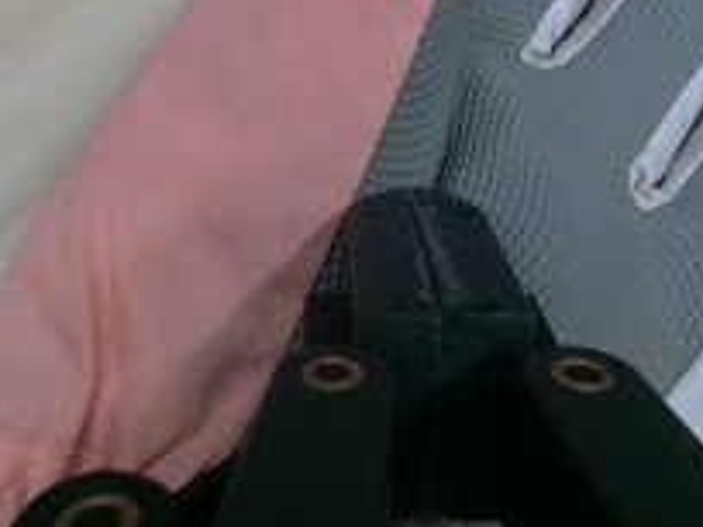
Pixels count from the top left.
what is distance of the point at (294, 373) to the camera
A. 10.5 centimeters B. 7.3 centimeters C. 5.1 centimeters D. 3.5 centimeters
B
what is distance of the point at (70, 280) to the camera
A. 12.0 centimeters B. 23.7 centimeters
A
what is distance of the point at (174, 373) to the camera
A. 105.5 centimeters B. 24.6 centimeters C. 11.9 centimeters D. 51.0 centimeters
C
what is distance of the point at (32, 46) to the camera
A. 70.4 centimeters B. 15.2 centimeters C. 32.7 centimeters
B
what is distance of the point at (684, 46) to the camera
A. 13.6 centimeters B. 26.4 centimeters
A
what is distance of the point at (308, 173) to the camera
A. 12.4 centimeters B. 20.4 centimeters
A
